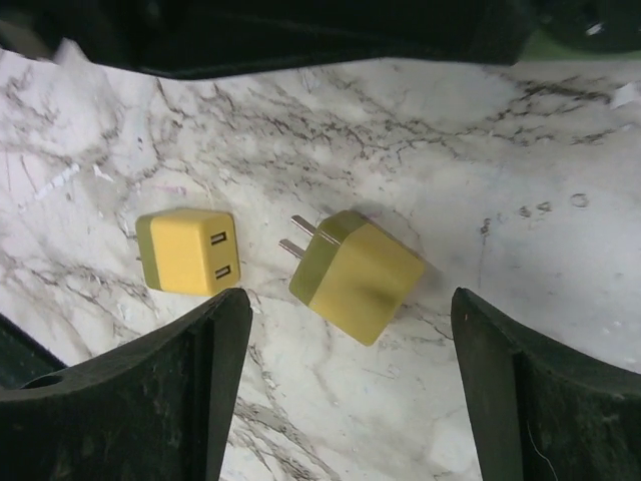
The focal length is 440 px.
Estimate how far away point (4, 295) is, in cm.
35.4
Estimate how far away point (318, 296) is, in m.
0.184
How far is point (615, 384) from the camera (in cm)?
6.7
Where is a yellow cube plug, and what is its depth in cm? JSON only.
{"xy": [356, 276], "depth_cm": 17.4}
